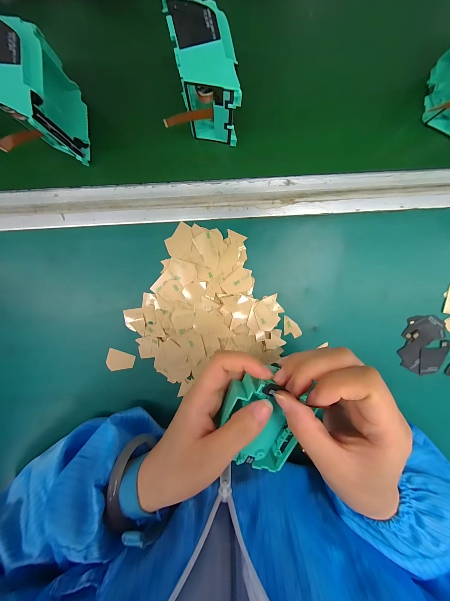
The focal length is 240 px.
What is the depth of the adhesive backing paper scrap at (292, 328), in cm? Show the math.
Edges: (285, 315), (285, 336)
Real span ≈ 2.2 cm
Span in pixels = 336 - 315 = 21 px
Distance = focal length * real span / span in pixels = 240 * 2.2 / 21 = 25.1 cm
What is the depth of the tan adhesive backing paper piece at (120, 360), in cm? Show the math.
Edges: (105, 360), (135, 360)
Real span ≈ 3.3 cm
Span in pixels = 135 - 105 = 30 px
Distance = focal length * real span / span in pixels = 240 * 3.3 / 30 = 26.4 cm
